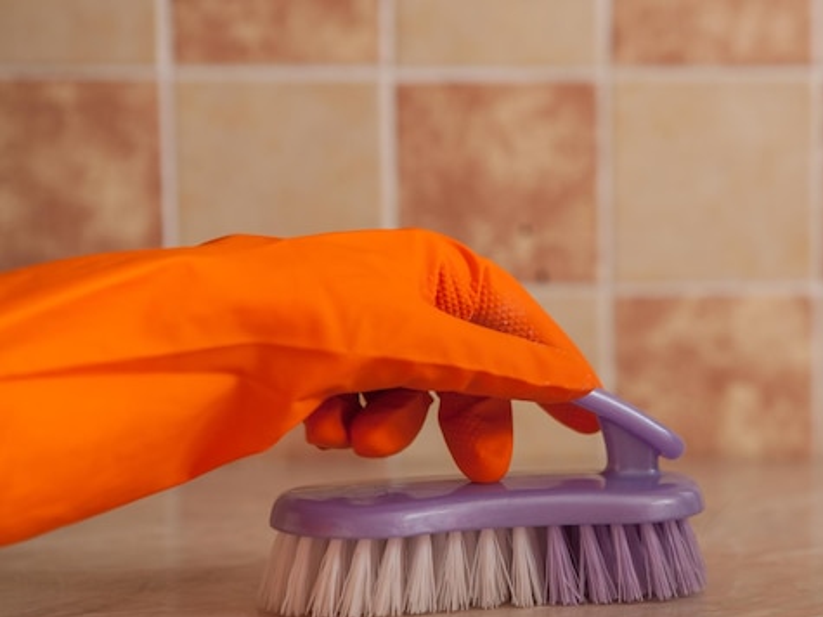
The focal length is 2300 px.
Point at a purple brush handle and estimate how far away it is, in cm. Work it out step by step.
Location: (513, 494)
Edges: (271, 522), (690, 480)
Apparent size = √((690 − 271)² + (522 − 480)²) = 421 px
Physical size ≈ 14.0 cm
Depth = focal length × physical size ÷ apparent size = 2300 × 14.0 ÷ 421 = 76.5 cm
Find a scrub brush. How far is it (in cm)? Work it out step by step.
Location: (492, 536)
Edges: (267, 567), (700, 508)
Apparent size = √((700 − 267)² + (567 − 508)²) = 437 px
Physical size ≈ 14.5 cm
Depth = focal length × physical size ÷ apparent size = 2300 × 14.5 ÷ 437 = 76.3 cm
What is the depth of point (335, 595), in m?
0.745
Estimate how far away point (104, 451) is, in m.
0.691
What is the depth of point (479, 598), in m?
0.762
